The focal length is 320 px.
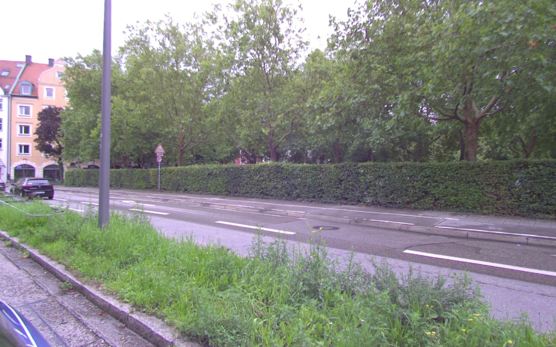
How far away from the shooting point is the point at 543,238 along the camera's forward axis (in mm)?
7364

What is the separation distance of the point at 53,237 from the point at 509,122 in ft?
80.1

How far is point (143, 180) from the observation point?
26963 millimetres

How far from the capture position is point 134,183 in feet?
91.6

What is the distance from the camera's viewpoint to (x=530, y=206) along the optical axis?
10.2 meters

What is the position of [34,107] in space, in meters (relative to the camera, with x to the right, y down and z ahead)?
(-45.86, -12.04, 59.91)

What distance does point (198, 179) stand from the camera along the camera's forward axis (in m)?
21.6

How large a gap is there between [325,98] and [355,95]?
11.9 ft

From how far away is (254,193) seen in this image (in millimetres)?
18396

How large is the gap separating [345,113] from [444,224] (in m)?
8.09

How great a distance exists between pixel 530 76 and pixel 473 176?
11.9 feet

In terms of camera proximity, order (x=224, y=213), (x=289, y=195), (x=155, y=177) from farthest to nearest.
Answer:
(x=155, y=177)
(x=289, y=195)
(x=224, y=213)

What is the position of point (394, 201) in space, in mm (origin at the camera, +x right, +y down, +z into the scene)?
(4700, 1087, 12948)

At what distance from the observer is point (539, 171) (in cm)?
996

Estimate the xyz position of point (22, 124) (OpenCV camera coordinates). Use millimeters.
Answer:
(-47451, -8867, 59148)

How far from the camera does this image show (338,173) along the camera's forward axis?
14554 mm

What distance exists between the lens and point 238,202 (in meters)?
16.1

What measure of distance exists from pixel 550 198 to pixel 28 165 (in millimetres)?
73993

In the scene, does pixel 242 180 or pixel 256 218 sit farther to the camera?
pixel 242 180

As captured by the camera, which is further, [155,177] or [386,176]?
[155,177]

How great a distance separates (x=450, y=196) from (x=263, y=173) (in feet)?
30.6

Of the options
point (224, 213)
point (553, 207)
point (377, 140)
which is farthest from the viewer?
point (377, 140)

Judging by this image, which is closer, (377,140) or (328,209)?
(328,209)
